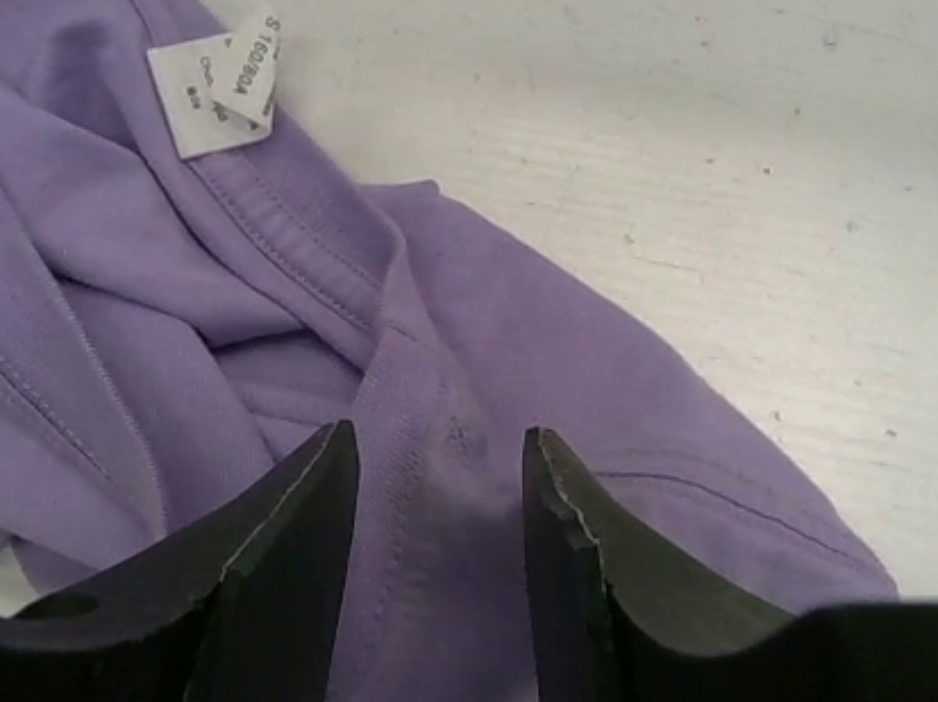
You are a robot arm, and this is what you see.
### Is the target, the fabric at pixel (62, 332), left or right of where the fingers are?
Left.

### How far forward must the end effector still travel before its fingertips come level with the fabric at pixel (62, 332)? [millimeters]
About 26 millimeters.

